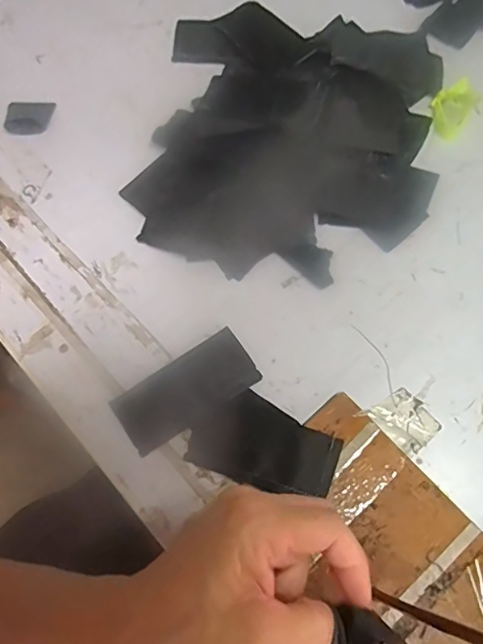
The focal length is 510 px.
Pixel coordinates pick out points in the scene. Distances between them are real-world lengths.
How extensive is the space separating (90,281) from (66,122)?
18.0cm

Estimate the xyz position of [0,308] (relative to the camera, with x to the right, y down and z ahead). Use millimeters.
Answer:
(-211, -11, 457)

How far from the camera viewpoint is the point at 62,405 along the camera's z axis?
422 millimetres

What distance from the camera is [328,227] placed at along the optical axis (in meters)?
0.465

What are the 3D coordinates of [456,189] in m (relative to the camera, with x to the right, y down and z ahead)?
(0.198, -0.121, 0.477)

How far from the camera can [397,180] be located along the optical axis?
18.81 inches

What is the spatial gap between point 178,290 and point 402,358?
20.0 cm

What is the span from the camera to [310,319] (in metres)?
0.442

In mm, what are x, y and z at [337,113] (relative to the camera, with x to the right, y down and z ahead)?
(89, -193, 491)

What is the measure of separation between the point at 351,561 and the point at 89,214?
389mm

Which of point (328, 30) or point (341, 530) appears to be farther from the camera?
point (328, 30)

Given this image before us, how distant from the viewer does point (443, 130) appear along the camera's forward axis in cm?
50.1

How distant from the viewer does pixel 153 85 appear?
0.534m

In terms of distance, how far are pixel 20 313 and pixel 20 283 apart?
0.029 meters

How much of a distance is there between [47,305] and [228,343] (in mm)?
164

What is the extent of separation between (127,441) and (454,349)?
28.0 centimetres

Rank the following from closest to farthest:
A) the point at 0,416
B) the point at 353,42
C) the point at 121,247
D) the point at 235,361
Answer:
1. the point at 235,361
2. the point at 121,247
3. the point at 353,42
4. the point at 0,416

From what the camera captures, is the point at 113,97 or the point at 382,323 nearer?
the point at 382,323

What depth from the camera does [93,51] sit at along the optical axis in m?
0.562

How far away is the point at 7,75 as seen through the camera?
54.9 cm

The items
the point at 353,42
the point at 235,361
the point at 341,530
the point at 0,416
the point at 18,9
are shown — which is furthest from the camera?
the point at 0,416

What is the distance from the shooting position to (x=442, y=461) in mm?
391

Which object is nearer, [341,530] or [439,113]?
[341,530]
